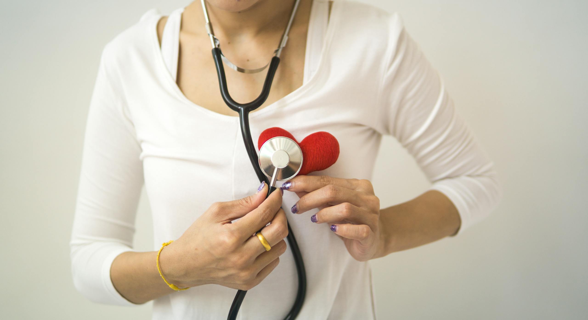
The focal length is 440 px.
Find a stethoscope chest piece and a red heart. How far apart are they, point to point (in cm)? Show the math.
Stethoscope chest piece: pixel (280, 159), depth ≈ 41.9 cm
Red heart: pixel (310, 148), depth ≈ 44.2 cm
Difference across the image ≈ 3.1 cm
Depth difference = 44.2 - 41.9 = 2.3 cm
Total distance = √(difference across the image² + depth difference²) = √(3.1² + 2.3²) = 3.9 cm
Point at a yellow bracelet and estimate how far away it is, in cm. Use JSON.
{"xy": [162, 274], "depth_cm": 48.3}
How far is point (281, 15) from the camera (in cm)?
54.4
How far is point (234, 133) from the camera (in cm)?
49.4
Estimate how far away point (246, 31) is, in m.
0.543
